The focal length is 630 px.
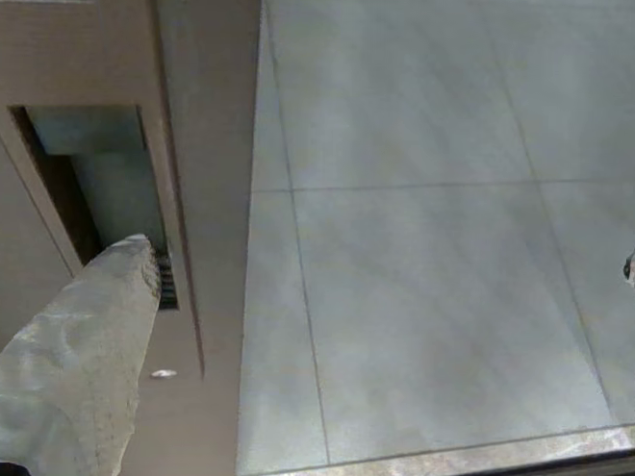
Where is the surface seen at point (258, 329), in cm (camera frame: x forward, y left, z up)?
(120.8, 11.4, -18.0)

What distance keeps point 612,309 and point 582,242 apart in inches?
6.50

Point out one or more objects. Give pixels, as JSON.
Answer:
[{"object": "slot handle", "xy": [96, 174]}]

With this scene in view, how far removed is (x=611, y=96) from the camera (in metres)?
1.61

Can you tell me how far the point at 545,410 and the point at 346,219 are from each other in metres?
0.57

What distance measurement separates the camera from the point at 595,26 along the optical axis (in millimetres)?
1716

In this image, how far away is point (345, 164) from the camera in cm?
140.7

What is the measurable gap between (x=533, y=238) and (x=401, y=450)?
1.872 ft

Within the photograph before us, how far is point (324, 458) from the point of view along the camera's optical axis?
1.12 metres

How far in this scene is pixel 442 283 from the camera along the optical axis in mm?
1309

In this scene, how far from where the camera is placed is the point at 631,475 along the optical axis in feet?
3.76

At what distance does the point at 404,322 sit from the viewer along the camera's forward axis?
1258 mm

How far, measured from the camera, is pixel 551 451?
117.7cm

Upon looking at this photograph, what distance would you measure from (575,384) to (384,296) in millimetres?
437

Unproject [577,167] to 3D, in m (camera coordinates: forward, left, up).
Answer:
(1.490, -0.627, 0.168)
